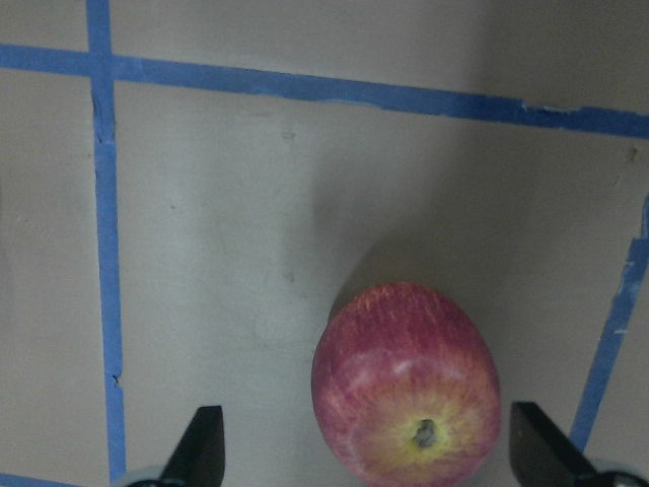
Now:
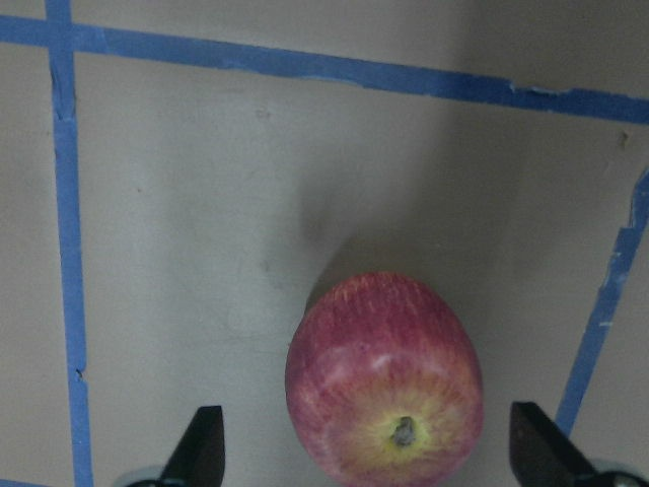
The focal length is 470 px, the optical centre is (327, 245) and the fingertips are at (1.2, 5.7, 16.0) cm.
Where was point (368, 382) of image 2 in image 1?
[390, 386]
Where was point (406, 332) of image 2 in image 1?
[426, 339]
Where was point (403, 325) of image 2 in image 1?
[423, 332]
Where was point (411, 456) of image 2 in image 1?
[432, 456]
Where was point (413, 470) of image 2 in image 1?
[434, 470]
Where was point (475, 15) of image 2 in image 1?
[487, 41]
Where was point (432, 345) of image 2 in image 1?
[451, 351]
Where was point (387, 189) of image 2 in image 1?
[405, 203]
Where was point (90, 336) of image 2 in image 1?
[126, 344]
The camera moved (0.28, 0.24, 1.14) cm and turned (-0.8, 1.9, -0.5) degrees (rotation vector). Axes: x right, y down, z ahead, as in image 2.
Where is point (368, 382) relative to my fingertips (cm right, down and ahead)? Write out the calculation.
In image 1: (390, 386)
Lens distortion: small
With the camera's turn undone = (390, 386) rotated by (0.8, -1.9, 0.5) degrees = (373, 379)
Parallax in x = 373 - 368 = 5 px, too small to triangulate
Depth by eye ≈ 15.3 cm
Right of the camera = (x - centre x) · depth / focal length = (368 - 327) · 15.3 / 470 = 1.3 cm
Down from the camera = (y - centre y) · depth / focal length = (382 - 245) · 15.3 / 470 = 4.5 cm
Offset = (right, down, depth) - fingertips = (1.3, 4.5, 15.3) - (1.2, 5.7, 16.0) = (0.1, -1.2, -0.7) cm
Between the fingers? maybe
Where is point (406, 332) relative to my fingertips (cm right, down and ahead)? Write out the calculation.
In image 1: (426, 339)
Lens distortion: small
With the camera's turn undone = (426, 339) rotated by (0.8, -1.9, 0.5) degrees = (409, 332)
Parallax in x = 409 - 406 = 3 px, too small to triangulate
Depth by eye ≈ 16.0 cm
Right of the camera = (x - centre x) · depth / focal length = (406 - 327) · 16.0 / 470 = 2.7 cm
Down from the camera = (y - centre y) · depth / focal length = (332 - 245) · 16.0 / 470 = 3.0 cm
Offset = (right, down, depth) - fingertips = (2.7, 3.0, 16.0) - (1.2, 5.7, 16.0) = (1.5, -2.7, 0.0) cm
Between the fingers? no
